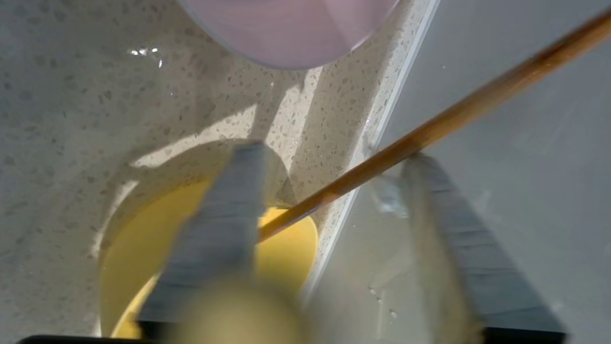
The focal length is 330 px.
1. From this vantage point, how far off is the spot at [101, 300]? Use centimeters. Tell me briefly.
Maybe 16.3 cm.
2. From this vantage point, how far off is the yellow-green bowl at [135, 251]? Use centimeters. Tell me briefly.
Maybe 14.7 cm.
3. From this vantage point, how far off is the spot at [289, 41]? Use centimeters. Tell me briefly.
Maybe 12.3 cm.
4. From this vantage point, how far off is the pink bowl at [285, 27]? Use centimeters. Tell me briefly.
Maybe 12.6 cm.
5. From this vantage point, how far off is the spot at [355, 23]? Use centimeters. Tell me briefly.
Maybe 13.6 cm.
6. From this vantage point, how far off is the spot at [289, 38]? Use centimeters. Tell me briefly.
Maybe 12.4 cm.
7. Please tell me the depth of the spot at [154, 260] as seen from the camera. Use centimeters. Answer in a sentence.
The depth is 13.8 cm.
